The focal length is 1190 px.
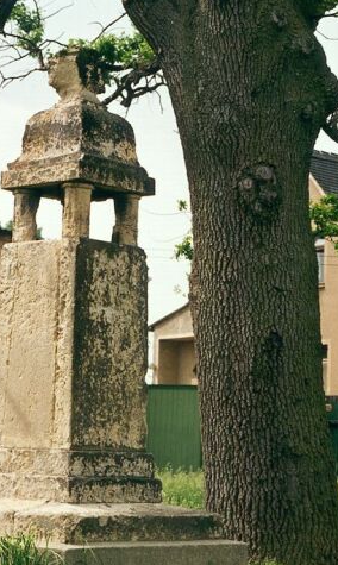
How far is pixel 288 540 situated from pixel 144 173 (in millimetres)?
3607

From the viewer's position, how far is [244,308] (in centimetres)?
985

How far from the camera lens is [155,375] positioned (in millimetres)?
32662

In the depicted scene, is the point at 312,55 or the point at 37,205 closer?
the point at 37,205

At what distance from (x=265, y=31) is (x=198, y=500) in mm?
5684

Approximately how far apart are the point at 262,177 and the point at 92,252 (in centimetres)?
300

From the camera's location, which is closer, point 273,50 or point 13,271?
point 13,271

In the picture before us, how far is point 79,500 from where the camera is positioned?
6798 mm

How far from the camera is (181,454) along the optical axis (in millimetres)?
25124

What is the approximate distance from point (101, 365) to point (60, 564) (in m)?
1.33

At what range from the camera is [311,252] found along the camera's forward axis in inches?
401

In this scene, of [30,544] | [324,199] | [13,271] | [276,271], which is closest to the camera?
[30,544]

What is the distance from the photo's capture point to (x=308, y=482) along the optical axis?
9770mm

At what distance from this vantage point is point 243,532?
31.9ft

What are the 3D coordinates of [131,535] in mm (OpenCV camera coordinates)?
(-214, 1450, 6759)

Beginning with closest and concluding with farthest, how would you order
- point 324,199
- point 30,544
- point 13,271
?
point 30,544 → point 13,271 → point 324,199

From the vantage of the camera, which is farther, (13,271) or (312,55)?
(312,55)

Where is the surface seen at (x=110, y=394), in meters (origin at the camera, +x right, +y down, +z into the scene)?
(-0.35, 0.67, 7.13)

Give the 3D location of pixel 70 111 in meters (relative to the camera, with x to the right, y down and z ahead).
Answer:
(-0.62, -1.08, 7.58)

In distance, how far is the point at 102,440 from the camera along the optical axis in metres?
7.08

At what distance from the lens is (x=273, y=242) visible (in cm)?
992

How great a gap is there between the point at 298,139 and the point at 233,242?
106cm

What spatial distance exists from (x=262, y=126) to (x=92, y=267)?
3.28 meters
